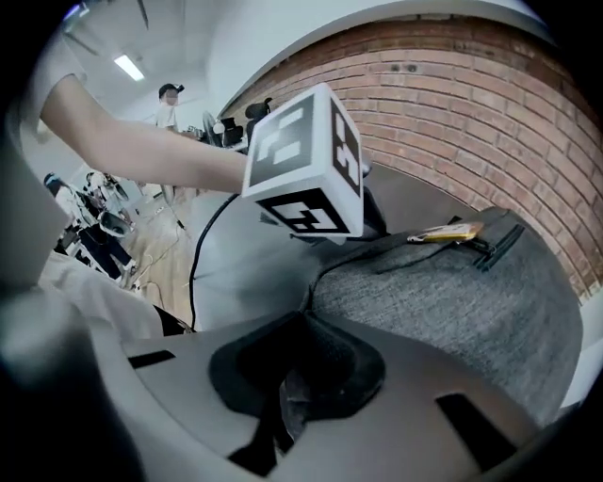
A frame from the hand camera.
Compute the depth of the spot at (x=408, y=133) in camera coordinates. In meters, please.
Approx. 0.407 m
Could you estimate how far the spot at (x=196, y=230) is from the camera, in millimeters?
Approx. 344 mm
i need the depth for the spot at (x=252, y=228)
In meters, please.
Approx. 0.314 m
